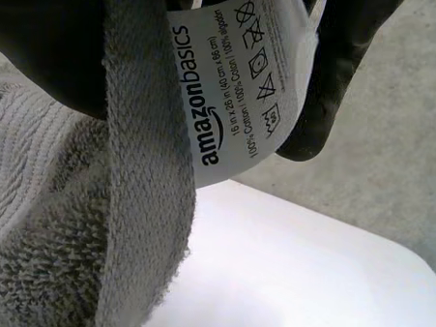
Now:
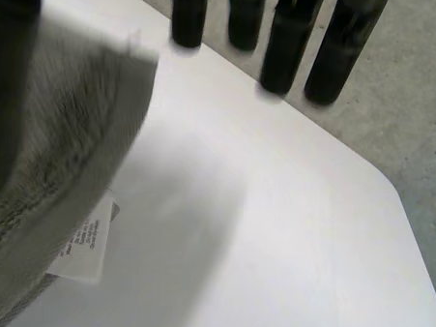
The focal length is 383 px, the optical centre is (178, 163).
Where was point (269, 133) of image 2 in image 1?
[297, 235]
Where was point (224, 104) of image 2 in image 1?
[255, 220]
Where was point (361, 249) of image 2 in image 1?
[405, 311]
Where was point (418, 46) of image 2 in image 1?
[390, 139]
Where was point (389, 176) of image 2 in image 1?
[411, 248]
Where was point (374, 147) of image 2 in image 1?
[389, 226]
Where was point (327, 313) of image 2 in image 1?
out of view
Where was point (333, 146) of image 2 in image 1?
[353, 233]
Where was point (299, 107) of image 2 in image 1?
[313, 208]
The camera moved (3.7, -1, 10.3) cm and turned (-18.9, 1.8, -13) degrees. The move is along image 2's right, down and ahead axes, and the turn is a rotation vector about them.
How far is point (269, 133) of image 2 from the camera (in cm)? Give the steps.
Match in image 1: (297, 235)
Lens distortion: small
Without the rotation = (297, 235) rotated by (18.9, -1.8, 13) degrees = (277, 131)
Parallax in x = 277 − 269 = 8 px, too small to triangulate
Estimated depth ≈ 42.1 cm
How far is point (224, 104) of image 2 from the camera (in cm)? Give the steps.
Match in image 1: (255, 220)
Lens distortion: small
Without the rotation = (255, 220) rotated by (18.9, -1.8, 13) degrees = (242, 108)
Parallax in x = 242 − 224 = 18 px
Pixels from centre = 242 − 178 = 64 px
Depth = (focal length × move right − pixels from centre × move ahead) ÷ parallax = (383 × 3.7 − 64 × 10.3) ÷ 18 = (1417.1 − 659.2) ÷ 18 = 757.9 ÷ 18 = 42.1 cm
